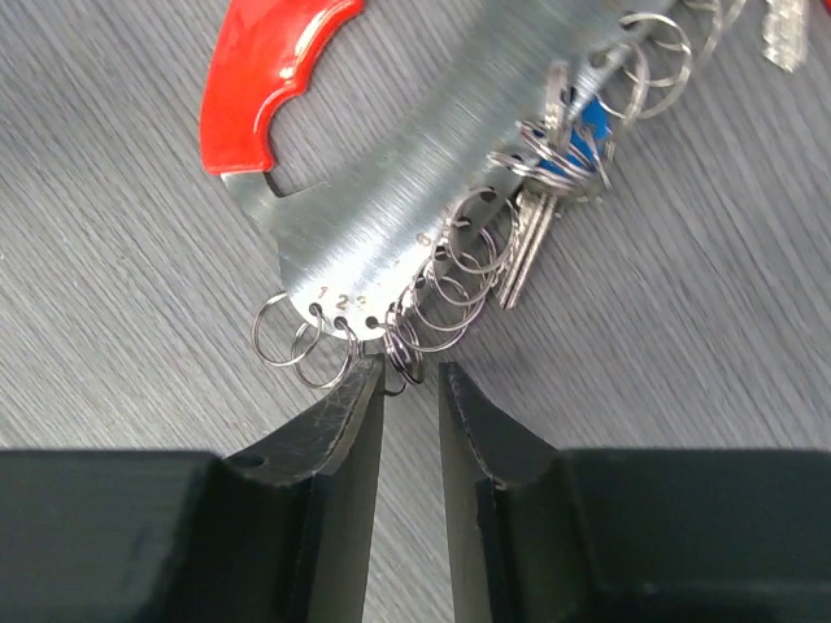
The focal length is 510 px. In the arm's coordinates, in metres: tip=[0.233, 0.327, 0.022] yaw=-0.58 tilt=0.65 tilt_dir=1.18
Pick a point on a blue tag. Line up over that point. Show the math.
Blue tag: at (595, 120)
Where the gripper would land: (409, 368)
Error right in the image: about 0.048 m
Error up in the image: about 0.070 m
Image right, in the arm's axes = (cos(yaw), sin(yaw)) = (cos(-0.58), sin(-0.58)) = (0.836, -0.548)
Image up, in the arm's axes = (-sin(yaw), cos(yaw)) = (0.548, 0.836)
Move = error right * image right + error up * image up = 0.048 * (0.836, -0.548) + 0.070 * (0.548, 0.836) = (0.078, 0.032) m
New position = tip + move = (0.233, 0.327) + (0.078, 0.032) = (0.311, 0.359) m
Distance to move = sqrt(0.078^2 + 0.032^2) = 0.084 m
Lined up before the move (within 0.02 m)? 0.084 >= 0.02, so no
